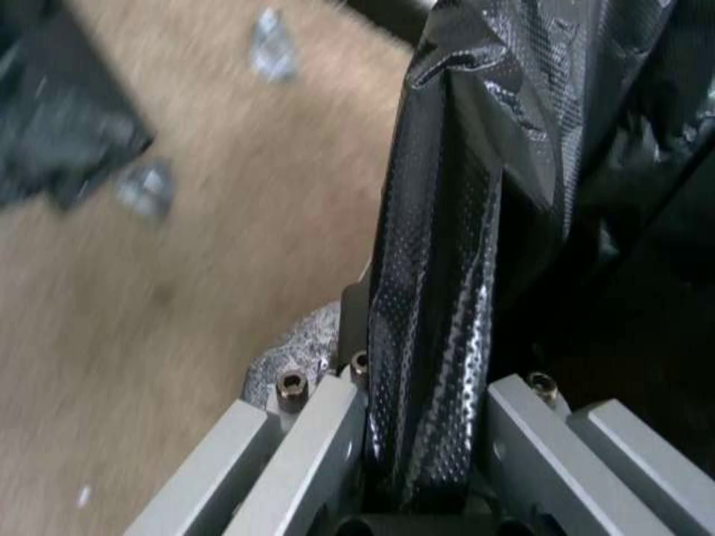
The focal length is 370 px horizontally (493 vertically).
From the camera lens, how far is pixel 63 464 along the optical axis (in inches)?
9.57

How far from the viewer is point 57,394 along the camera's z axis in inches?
9.78

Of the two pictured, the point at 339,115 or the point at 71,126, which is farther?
the point at 339,115

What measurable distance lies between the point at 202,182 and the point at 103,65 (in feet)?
0.376

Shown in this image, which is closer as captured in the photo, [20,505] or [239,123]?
[20,505]

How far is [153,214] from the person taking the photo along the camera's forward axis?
11.99 inches

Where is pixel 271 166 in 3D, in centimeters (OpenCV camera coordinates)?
(-8.7, -7.6, 36.3)

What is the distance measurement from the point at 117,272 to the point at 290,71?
0.750 ft

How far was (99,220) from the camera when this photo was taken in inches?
11.34

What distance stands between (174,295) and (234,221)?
7.2 centimetres

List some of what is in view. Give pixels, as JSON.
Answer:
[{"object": "bag", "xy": [439, 246]}]

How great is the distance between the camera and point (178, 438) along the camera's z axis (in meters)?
0.269

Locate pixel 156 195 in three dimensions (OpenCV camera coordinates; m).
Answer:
(-0.174, -0.047, 0.310)

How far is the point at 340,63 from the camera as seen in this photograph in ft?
1.362

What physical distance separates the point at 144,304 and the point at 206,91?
0.170 metres

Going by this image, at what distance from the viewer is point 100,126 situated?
0.299 m

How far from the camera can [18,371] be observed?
0.244 meters
